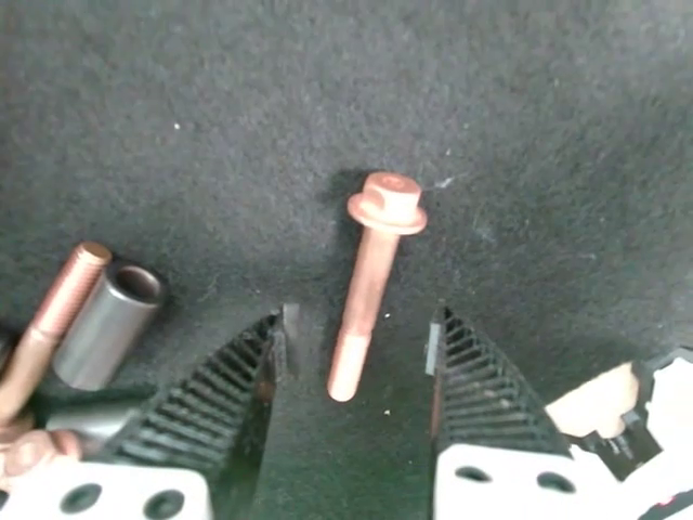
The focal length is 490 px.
the loose grey steel sleeve overall length - 4.1 cm
depth reading for the copper-coloured flanged bolt - 13.8 cm
camera depth of the loose grey steel sleeve - 13.7 cm
